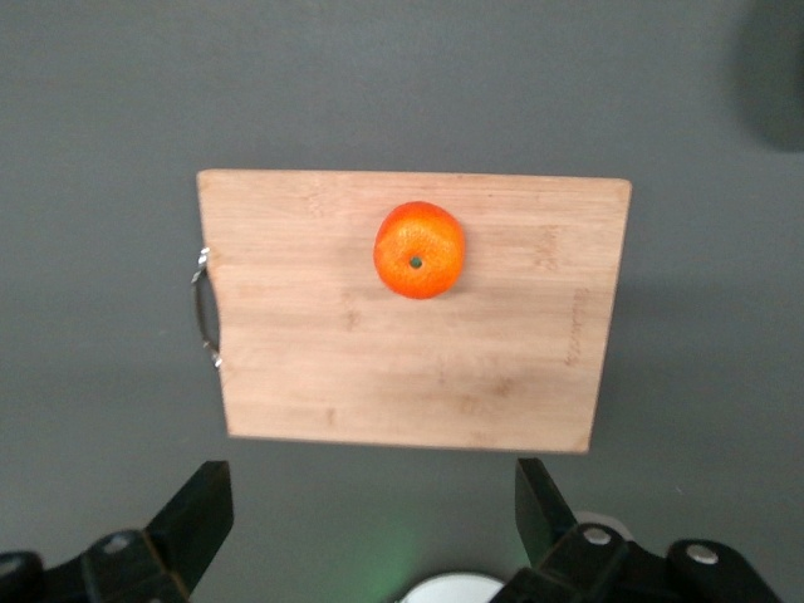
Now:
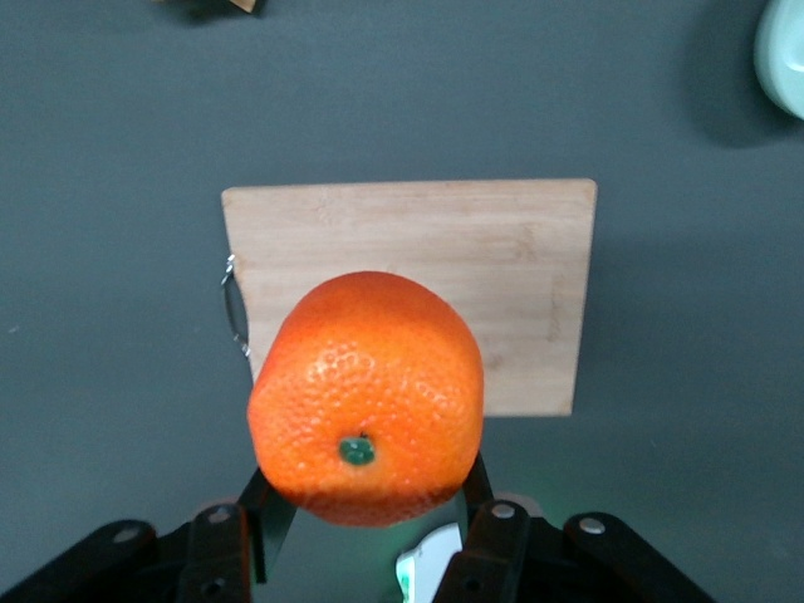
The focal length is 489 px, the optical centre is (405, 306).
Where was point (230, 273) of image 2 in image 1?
[203, 268]
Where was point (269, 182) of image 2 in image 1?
[254, 165]
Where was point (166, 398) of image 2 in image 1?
[122, 411]
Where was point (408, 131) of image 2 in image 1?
[418, 113]
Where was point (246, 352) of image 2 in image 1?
[217, 362]
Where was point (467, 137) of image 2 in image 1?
[485, 124]
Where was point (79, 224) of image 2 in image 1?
[31, 203]
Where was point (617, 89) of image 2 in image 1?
[659, 77]
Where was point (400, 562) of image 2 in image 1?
out of view
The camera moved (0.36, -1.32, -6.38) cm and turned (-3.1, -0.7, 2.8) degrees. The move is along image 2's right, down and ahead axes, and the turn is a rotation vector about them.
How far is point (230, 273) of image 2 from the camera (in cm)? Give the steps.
In image 1: (203, 268)
Lens distortion: small
Corrected for the turn = (203, 268) rotated by (3.1, 0.7, -2.8) degrees = (207, 251)
Disparity in x = 207 − 230 = -23 px
Pixels from centre = 207 − 405 = -198 px
Depth = (focal length × move right − pixels from centre × move ahead) / disparity = (489 × 0.36 − (-198) × (-6.38)) / (-23) = (176.04 − 1263.24) / (-23) = -1087.2 / (-23) = 47.3 cm
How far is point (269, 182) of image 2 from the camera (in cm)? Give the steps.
In image 1: (254, 165)
Lens distortion: small
Corrected for the turn = (254, 165) rotated by (3.1, 0.7, -2.8) degrees = (251, 144)
Disparity in y = 144 − 182 = -38 px
Pixels from centre = 144 − 306 = -162 px
Depth = (focal length × move down − pixels from centre × move ahead) / disparity = (489 × (-1.32) − (-162) × (-6.38)) / (-38) = (-645.48 − 1033.56) / (-38) = -1679.04 / (-38) = 44.2 cm
